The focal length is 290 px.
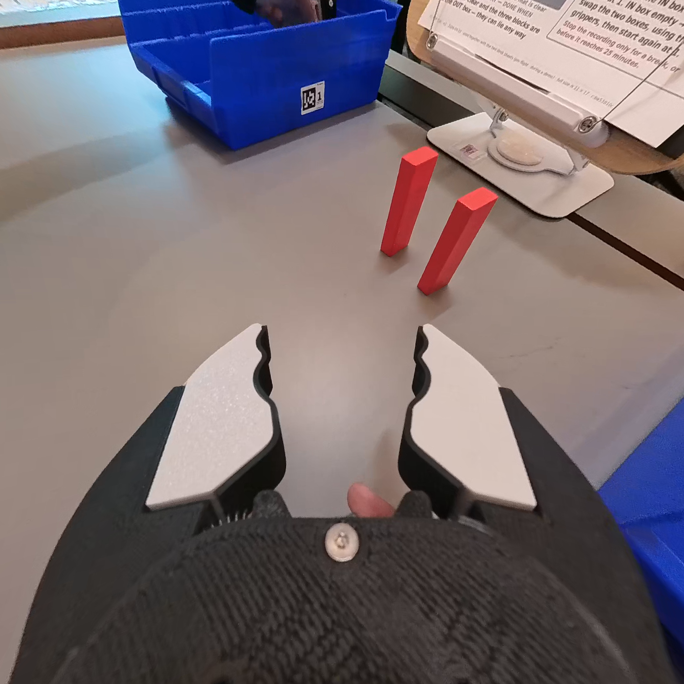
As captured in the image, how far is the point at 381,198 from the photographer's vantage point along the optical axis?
0.34 m

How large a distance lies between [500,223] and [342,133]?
0.25 m

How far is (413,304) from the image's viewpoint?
26.3 cm

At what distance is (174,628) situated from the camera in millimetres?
41

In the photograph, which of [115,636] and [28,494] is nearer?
[115,636]

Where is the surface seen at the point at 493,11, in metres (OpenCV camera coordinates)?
(0.146, -0.319, 0.276)

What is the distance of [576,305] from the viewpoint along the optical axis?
10.92 inches

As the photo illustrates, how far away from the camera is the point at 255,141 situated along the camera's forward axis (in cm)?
37.3

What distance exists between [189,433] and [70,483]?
171 millimetres

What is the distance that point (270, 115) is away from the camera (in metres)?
0.36

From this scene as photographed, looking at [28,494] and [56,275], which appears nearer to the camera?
[28,494]

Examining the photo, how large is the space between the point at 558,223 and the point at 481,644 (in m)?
0.42

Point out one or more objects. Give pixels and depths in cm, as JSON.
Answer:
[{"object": "grey table", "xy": [148, 259], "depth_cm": 26.5}, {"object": "printed sheet", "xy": [592, 41], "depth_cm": 23.6}, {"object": "blue bin", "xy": [259, 70], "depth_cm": 31.3}, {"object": "white stand", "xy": [525, 166], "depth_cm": 38.1}]

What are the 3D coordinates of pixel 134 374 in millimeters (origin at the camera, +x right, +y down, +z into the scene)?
(-152, 24, 210)

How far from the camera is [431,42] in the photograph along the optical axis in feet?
1.01

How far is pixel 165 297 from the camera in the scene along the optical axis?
24.6 cm

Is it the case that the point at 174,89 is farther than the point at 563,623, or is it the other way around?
the point at 174,89

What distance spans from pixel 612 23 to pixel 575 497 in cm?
37.0
